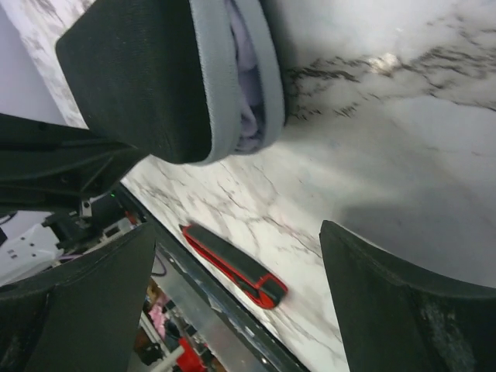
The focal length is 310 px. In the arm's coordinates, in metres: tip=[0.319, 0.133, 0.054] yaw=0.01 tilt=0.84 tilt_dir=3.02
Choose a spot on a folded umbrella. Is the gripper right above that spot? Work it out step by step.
Folded umbrella: pixel (246, 101)
Going straight down, the gripper lands at: (293, 188)
Gap right in the image ≈ -0.003 m
Gap up in the image ≈ 0.062 m
Image right, in the arm's axes = (cos(yaw), sin(yaw)) = (cos(0.01), sin(0.01)) = (1.000, 0.010)
Image up, in the arm's axes = (-sin(yaw), cos(yaw)) = (-0.010, 1.000)
Move = gap right * image right + gap up * image up = -0.003 * (1.000, 0.010) + 0.062 * (-0.010, 1.000) = (-0.004, 0.062) m
Target = tip + move = (0.319, 0.133) + (-0.004, 0.062) = (0.315, 0.195) m
Distance to move = sqrt((-0.004)^2 + 0.062^2) = 0.062 m
Lined up (within 0.02 m)? 0.062 >= 0.02, so no
